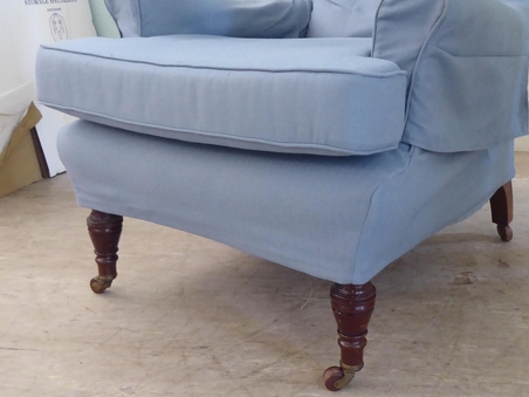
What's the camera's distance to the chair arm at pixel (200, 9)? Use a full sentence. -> In this image, the depth of the chair arm at pixel (200, 9) is roughly 7.6 feet.
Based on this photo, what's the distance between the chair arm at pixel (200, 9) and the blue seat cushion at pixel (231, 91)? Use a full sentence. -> Measured in 3D, the distance from the chair arm at pixel (200, 9) to the blue seat cushion at pixel (231, 91) is 2.1 feet.
